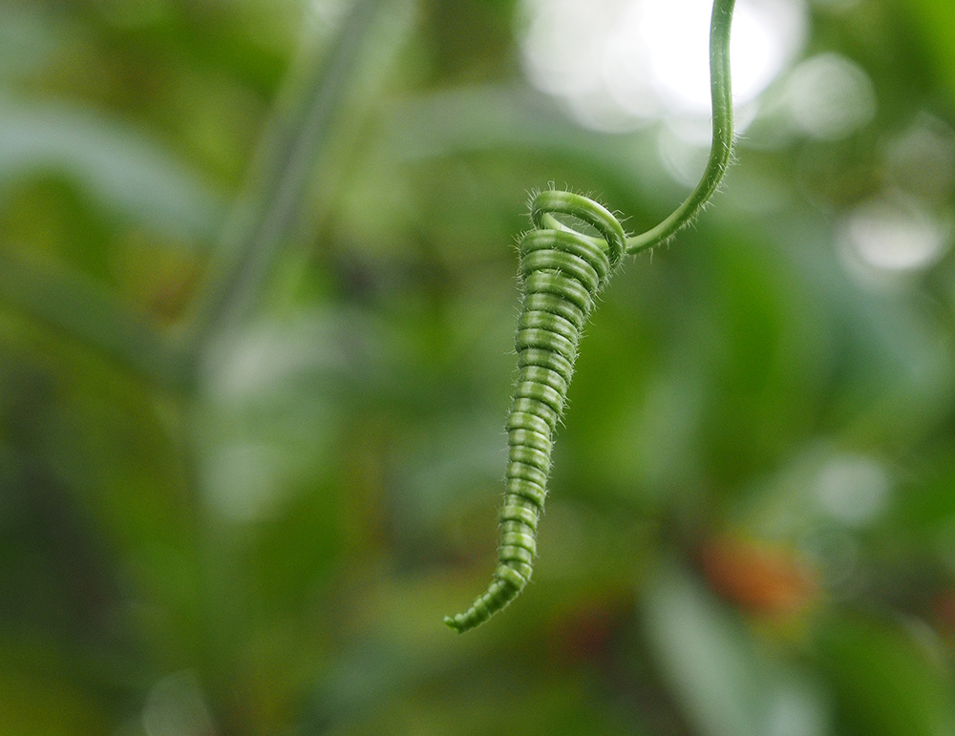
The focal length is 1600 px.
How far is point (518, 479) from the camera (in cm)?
10.5
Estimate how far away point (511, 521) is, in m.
0.106
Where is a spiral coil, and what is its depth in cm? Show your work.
Pixel: (543, 373)
Endpoints: (482, 621), (578, 198)
Size in the image = sqrt((578 - 482)^2 + (621 - 198)^2) = 434 px
Real size ≈ 3.0 cm
Depth = focal length * real size / size in the image = 1600 * 3.0 / 434 = 11.1 cm
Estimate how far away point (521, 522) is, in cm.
10.6
